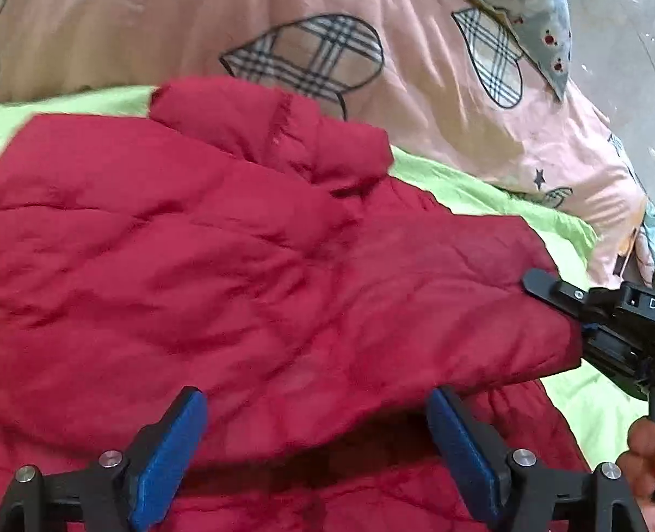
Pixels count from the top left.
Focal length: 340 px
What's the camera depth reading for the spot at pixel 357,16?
Approximately 0.289 metres
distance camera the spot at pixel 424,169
Approximately 0.372 metres
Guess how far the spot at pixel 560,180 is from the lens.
Approximately 0.473 metres
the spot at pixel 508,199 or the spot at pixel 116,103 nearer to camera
The spot at pixel 116,103
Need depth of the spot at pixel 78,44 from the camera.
Approximately 0.229 metres
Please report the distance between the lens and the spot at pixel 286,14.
Approximately 0.276 metres
